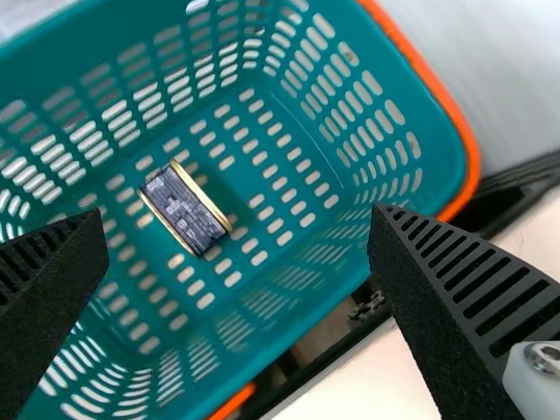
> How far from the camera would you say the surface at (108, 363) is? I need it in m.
That's 0.345 m.
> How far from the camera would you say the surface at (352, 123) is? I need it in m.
That's 0.394 m.
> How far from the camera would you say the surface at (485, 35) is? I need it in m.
That's 0.417 m.
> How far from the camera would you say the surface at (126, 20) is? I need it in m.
That's 0.283 m.
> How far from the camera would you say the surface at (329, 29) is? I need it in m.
That's 0.340 m.
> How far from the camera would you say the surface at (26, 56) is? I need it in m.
That's 0.254 m.
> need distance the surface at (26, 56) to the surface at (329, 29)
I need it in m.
Best guess: 0.230 m.
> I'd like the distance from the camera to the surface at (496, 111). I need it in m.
It's about 0.460 m away.
